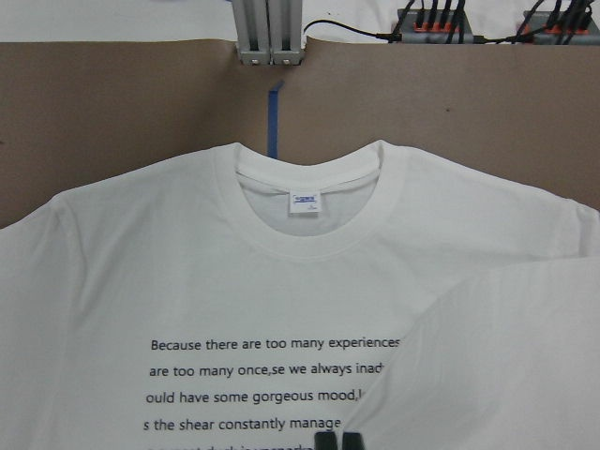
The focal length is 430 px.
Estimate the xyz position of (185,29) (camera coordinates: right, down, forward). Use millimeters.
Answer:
(-140, -234, 521)

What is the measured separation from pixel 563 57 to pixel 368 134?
239 mm

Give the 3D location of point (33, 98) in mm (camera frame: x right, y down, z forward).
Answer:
(-278, -130, 449)

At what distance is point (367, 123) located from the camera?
0.45 metres

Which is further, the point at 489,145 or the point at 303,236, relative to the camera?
the point at 489,145

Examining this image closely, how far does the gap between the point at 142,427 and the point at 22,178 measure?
0.879 ft

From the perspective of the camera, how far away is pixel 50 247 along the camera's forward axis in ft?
1.36

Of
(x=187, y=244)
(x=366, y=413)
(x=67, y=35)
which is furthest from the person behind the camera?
(x=67, y=35)

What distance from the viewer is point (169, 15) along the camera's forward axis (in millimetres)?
529

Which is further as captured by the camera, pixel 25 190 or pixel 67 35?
pixel 67 35

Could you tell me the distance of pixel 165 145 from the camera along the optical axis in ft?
1.45

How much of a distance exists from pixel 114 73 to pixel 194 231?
7.63 inches

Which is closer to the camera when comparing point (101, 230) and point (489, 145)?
point (101, 230)

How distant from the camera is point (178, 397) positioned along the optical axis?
385 mm

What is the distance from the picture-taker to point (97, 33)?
0.53 metres

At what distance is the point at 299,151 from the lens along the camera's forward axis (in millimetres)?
444

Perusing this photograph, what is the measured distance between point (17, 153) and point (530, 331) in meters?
0.53

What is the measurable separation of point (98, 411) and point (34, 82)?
0.34m

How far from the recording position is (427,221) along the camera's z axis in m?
0.43

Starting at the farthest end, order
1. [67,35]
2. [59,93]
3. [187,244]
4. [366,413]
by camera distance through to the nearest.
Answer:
[67,35], [59,93], [187,244], [366,413]

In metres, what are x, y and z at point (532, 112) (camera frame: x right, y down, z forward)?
(0.246, -0.119, 0.461)

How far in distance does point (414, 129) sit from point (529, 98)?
131mm

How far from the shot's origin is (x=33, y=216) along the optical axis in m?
0.42
